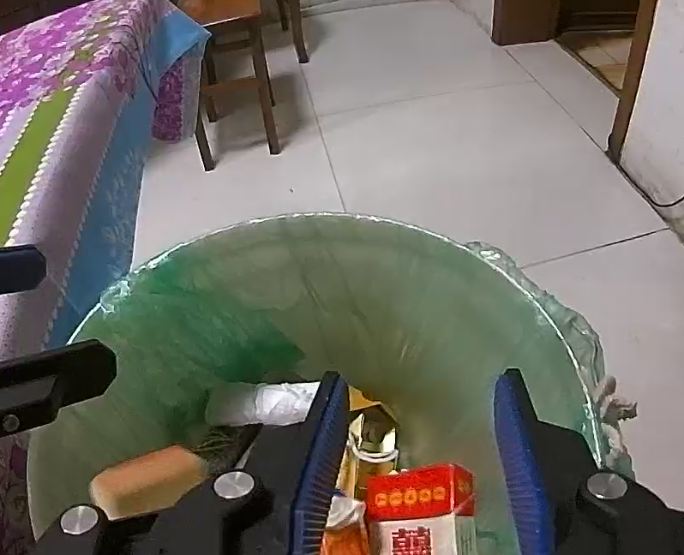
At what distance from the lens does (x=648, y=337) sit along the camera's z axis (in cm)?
99.7

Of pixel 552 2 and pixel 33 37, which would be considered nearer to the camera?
pixel 33 37

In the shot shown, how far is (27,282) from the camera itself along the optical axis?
0.654 ft

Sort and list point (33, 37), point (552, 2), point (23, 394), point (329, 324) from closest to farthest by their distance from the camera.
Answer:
point (23, 394) → point (329, 324) → point (33, 37) → point (552, 2)

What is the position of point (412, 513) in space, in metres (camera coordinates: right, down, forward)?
(0.036, 0.133, 0.275)

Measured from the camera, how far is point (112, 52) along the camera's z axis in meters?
0.453

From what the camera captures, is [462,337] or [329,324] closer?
[462,337]

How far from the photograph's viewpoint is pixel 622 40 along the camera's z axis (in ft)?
6.134

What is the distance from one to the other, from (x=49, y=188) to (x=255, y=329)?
0.179 metres

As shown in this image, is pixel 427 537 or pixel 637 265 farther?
pixel 637 265

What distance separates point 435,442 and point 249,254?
162mm

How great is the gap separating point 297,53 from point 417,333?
70.14 inches

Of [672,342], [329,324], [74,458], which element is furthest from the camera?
[672,342]

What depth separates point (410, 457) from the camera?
1.085 ft

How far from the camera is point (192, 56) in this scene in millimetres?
733

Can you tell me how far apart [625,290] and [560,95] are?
2.761ft

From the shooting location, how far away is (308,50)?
1.957 meters

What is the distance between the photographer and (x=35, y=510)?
0.632ft

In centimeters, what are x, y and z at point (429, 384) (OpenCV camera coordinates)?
(5.2, 6.5, 31.3)

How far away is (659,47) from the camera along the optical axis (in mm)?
1013

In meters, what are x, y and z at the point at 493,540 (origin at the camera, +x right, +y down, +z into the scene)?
(0.078, 0.146, 0.256)

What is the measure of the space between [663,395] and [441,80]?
127.5cm

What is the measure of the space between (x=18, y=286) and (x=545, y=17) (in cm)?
214.3
